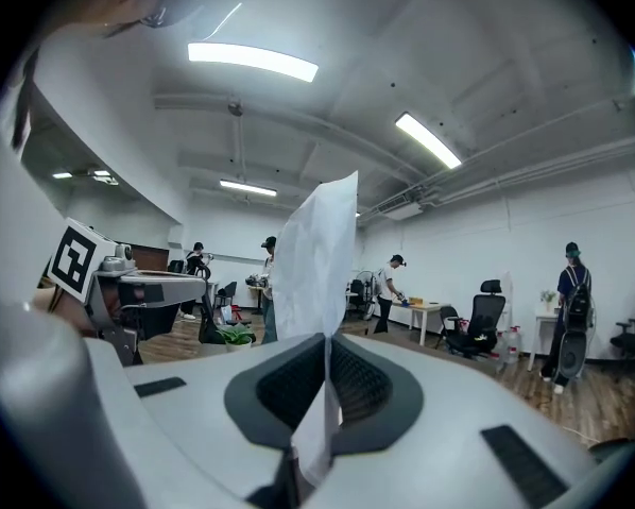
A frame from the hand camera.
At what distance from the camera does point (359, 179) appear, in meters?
About 3.43 m.
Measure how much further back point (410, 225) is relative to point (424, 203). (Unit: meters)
About 0.83 m.
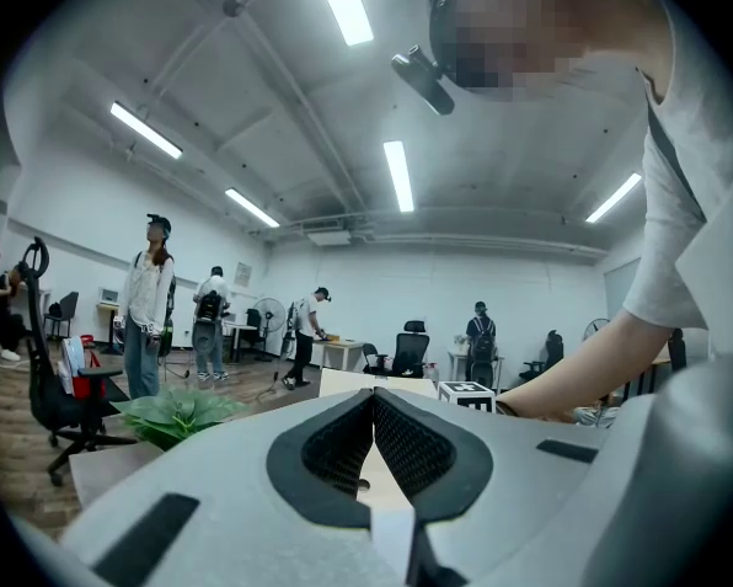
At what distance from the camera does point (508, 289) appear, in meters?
About 3.03 m.
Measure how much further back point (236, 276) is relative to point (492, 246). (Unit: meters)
About 0.88 m.
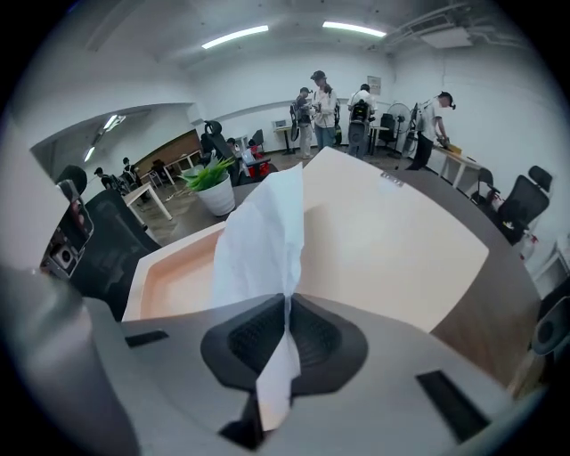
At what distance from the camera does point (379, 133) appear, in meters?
About 2.91 m.
